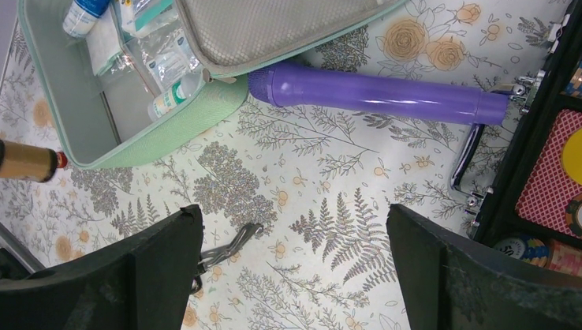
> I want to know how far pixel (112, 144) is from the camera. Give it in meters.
Looks like 0.460 meters.
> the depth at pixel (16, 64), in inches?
22.8 inches from the camera.
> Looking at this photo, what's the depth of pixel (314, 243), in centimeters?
Its depth is about 36.7 centimeters.
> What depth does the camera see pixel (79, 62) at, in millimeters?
Looks like 464 millimeters.
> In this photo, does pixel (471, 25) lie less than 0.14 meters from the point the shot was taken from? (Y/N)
N
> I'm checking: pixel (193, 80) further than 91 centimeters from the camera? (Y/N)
N
